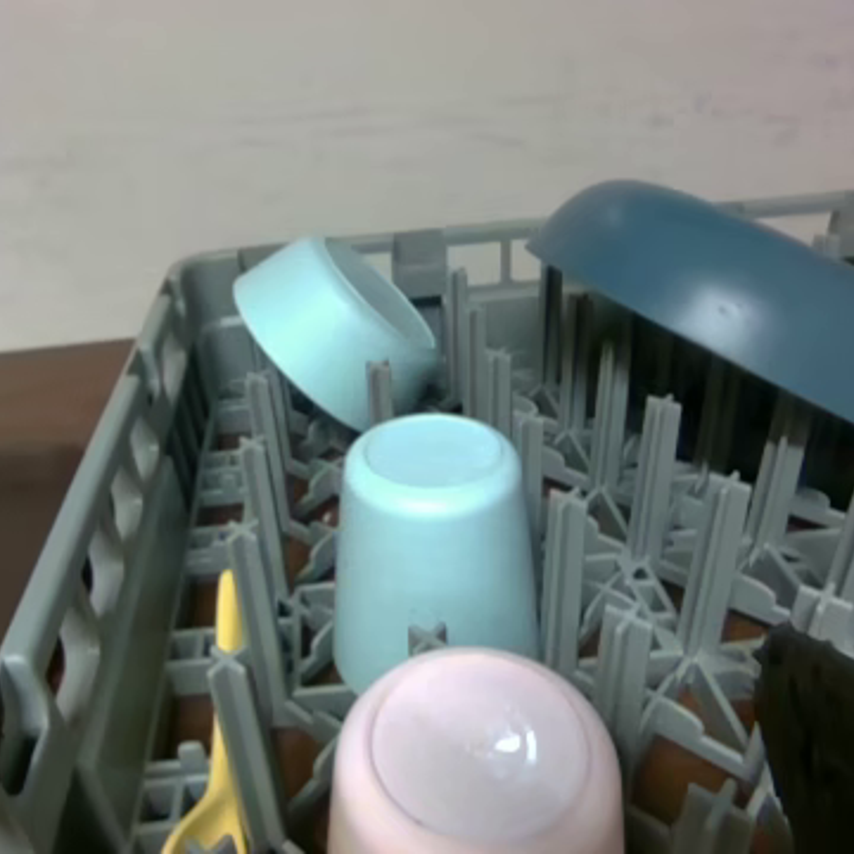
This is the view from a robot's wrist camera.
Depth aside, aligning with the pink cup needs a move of 2 centimetres to the right and 5 centimetres down.
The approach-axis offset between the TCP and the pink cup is 4 centimetres.
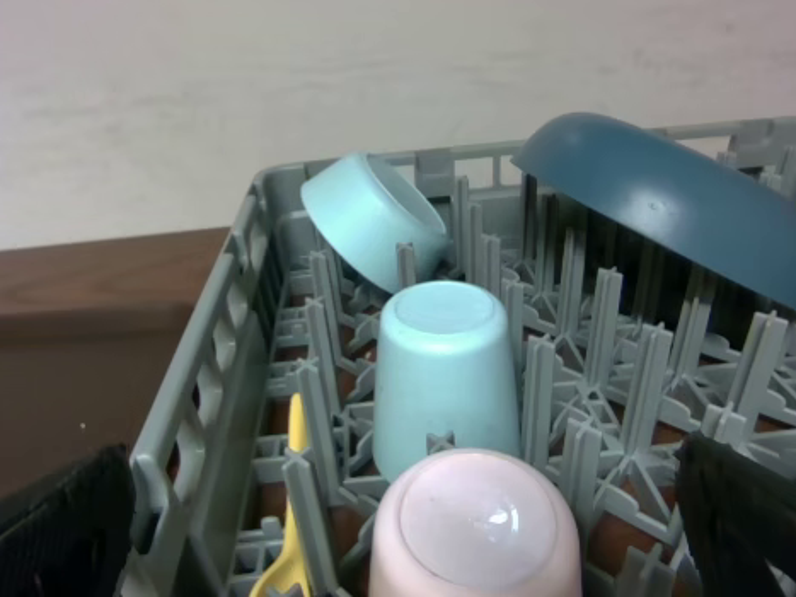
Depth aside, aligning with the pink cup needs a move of 2 centimetres to the right and 5 centimetres down.
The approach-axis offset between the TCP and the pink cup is 4 centimetres.
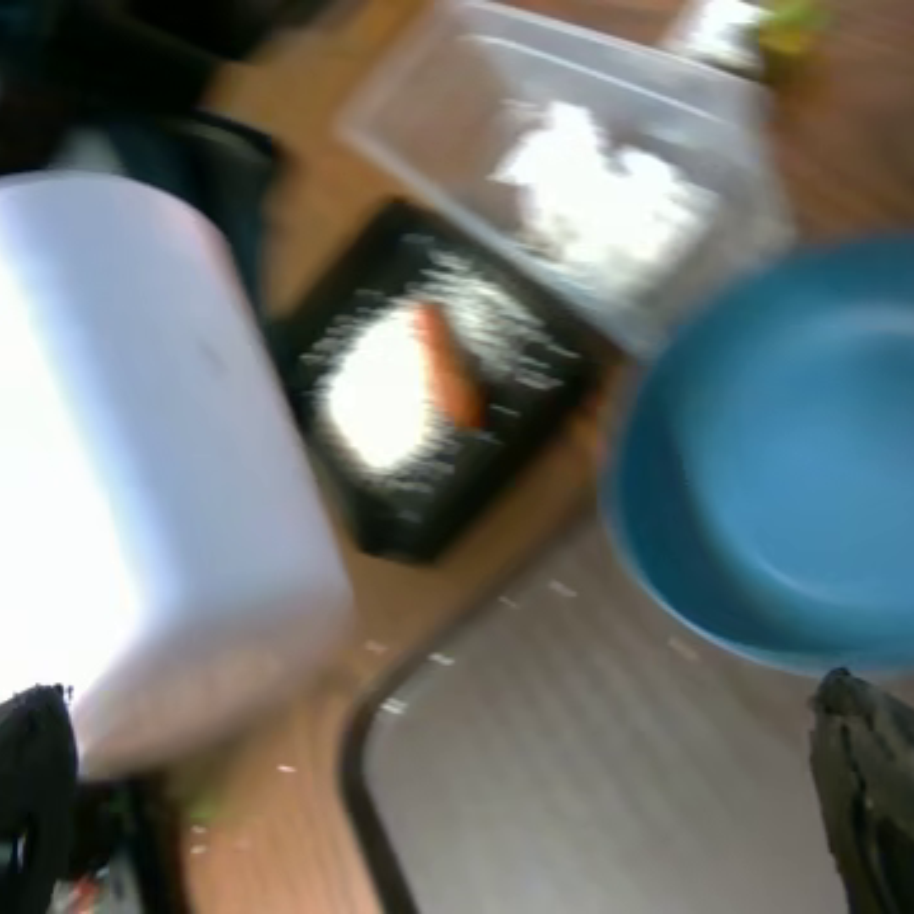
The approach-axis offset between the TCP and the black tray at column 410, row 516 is 40 centimetres.
